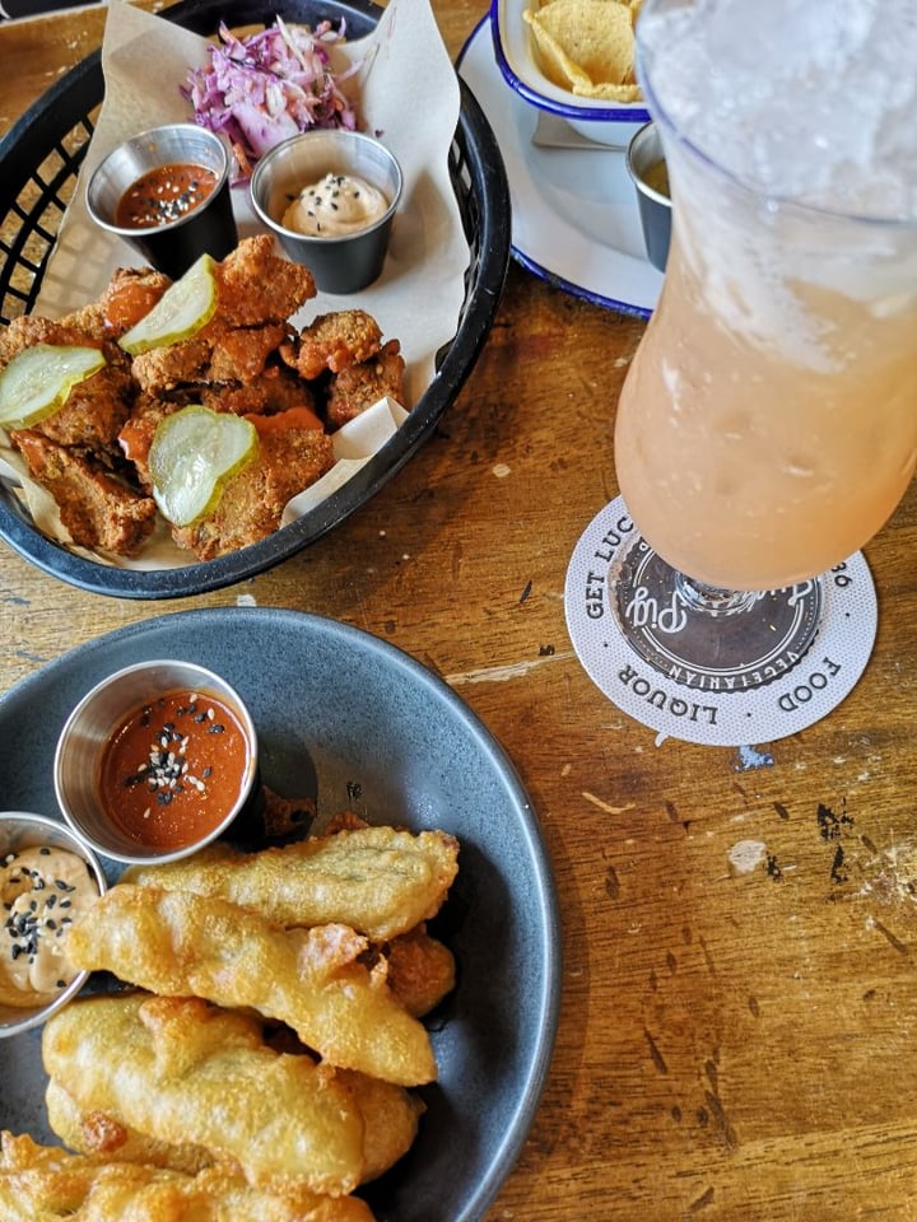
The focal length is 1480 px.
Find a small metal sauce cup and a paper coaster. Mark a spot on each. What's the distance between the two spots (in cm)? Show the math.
Small metal sauce cup: at (97, 738), depth ≈ 46.1 cm
Paper coaster: at (710, 684), depth ≈ 48.1 cm
Difference in the image plane ≈ 19.5 cm
Depth difference = 48.1 - 46.1 = 2.0 cm
Straight-line distance = √(difference in the image plane² + depth difference²) = √(19.5² + 2.0²) = 19.6 cm
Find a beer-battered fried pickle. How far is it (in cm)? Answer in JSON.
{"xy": [187, 1158], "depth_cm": 40.9}
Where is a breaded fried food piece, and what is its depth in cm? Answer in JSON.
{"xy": [257, 975], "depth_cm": 40.5}
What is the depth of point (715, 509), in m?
0.407
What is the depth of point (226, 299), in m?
0.527
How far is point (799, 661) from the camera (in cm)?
47.9
